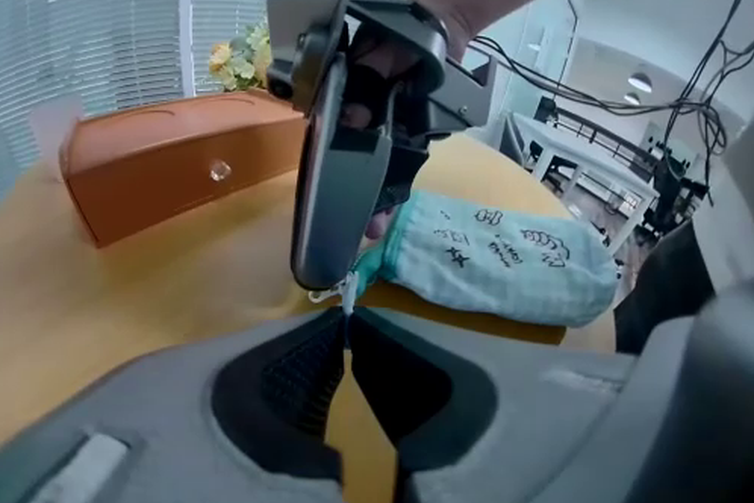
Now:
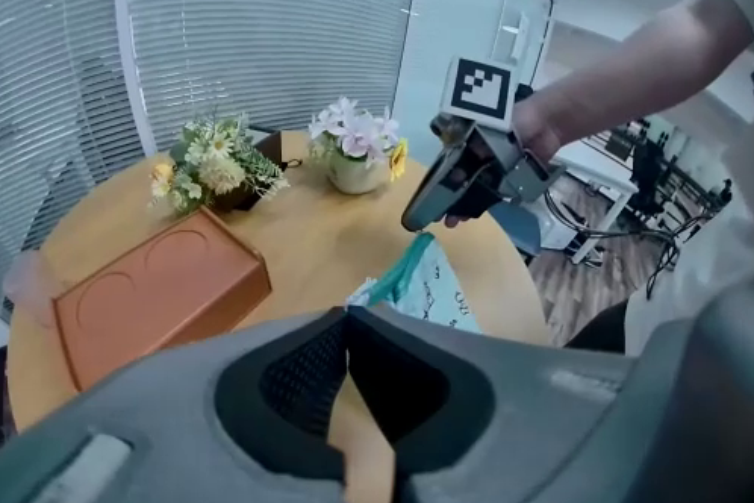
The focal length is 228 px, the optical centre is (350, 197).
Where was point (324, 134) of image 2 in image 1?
hidden
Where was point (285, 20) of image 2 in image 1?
hidden
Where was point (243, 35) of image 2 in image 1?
hidden
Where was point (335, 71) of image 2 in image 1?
hidden
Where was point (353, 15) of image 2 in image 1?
hidden
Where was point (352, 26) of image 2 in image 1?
hidden
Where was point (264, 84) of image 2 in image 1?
hidden
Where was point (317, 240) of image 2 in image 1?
hidden
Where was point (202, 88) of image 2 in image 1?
hidden
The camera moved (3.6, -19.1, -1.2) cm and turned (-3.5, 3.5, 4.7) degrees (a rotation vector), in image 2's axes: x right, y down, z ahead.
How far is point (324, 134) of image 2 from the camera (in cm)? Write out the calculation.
In image 1: hidden, so can't triangulate
Depth ~ 43.7 cm
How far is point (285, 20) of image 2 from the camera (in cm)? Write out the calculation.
In image 1: hidden, so can't triangulate
Depth ~ 64.0 cm
